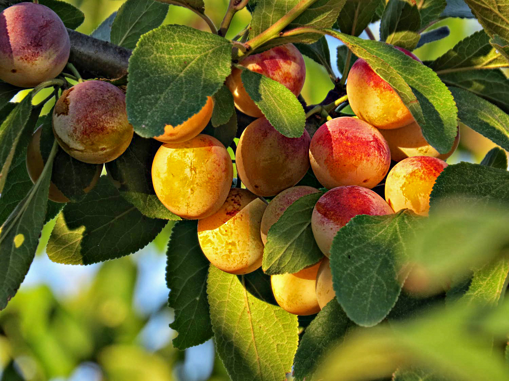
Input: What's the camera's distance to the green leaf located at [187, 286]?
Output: 0.340 m
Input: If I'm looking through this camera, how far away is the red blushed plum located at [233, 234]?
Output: 0.303 m
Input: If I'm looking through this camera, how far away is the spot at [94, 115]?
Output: 0.284 m
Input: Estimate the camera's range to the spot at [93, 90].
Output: 0.286 m
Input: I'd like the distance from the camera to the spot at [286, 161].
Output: 0.301 m
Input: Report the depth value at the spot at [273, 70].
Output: 0.297 m
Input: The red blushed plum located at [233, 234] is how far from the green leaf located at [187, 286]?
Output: 0.048 m
